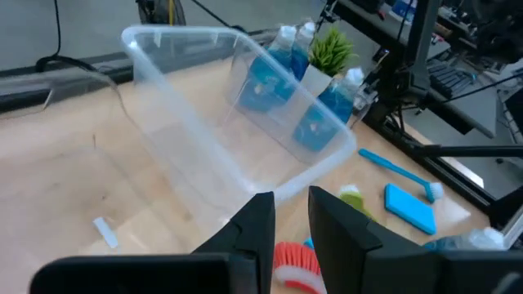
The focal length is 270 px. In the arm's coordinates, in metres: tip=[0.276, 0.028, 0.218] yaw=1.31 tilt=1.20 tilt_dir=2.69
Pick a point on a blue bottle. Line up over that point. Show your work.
Blue bottle: at (267, 90)
Spot straight below the gripper: below the picture
Offset right in the picture ≈ 0.058 m
Offset up in the picture ≈ 0.321 m
Picture right, in the arm's axes = (cos(yaw), sin(yaw)) = (cos(1.31), sin(1.31)) = (0.258, 0.966)
Picture up, in the arm's axes = (-sin(yaw), cos(yaw)) = (-0.966, 0.258)
Move = offset right · picture right + offset up · picture up = 0.058 · (0.258, 0.966) + 0.321 · (-0.966, 0.258) = (-0.295, 0.139) m
Target = tip + move = (0.276, 0.028) + (-0.295, 0.139) = (-0.019, 0.167) m
Distance to move = √((-0.295)² + 0.139²) = 0.326 m
Lined up before the move (within 0.02 m)? 0.326 ≥ 0.02, so no
